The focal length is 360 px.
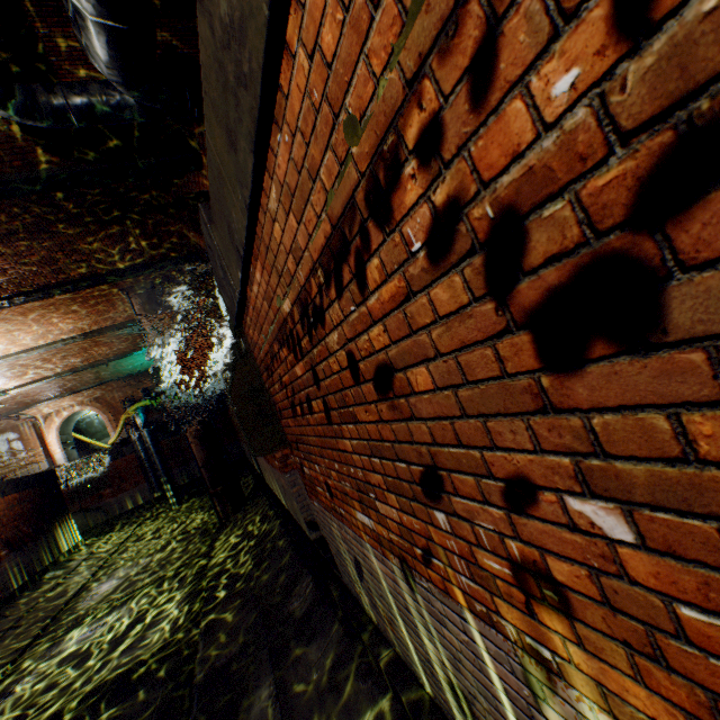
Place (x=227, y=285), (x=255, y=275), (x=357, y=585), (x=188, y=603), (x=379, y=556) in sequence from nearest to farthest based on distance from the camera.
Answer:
(x=379, y=556)
(x=255, y=275)
(x=227, y=285)
(x=357, y=585)
(x=188, y=603)

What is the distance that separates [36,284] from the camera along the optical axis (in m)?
10.8

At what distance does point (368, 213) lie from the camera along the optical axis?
1142 mm

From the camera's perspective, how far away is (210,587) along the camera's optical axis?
8.48 m

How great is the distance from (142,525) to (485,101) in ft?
90.2

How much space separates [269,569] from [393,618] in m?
5.29

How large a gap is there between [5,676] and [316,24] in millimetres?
14357

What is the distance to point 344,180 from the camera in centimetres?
119

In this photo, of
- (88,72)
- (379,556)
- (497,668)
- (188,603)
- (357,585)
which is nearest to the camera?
(497,668)

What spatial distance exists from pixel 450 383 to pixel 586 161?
65 cm

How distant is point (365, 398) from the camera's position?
5.72ft

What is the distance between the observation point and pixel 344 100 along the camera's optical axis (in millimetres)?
1039

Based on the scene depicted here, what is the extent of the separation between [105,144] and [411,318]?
9.25 metres

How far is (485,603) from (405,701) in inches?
83.9

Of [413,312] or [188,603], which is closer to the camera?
[413,312]

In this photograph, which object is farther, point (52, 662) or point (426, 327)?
point (52, 662)

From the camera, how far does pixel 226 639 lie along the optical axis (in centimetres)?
605

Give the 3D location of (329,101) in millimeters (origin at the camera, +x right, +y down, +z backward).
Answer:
(-95, -796, -1109)

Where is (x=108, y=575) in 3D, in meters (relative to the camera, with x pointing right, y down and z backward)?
(-9.85, 8.44, -14.11)

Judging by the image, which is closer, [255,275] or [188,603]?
[255,275]

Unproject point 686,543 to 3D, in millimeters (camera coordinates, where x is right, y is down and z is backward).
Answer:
(582, 327, -641)

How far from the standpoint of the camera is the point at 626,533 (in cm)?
74

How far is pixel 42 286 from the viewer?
1102 centimetres
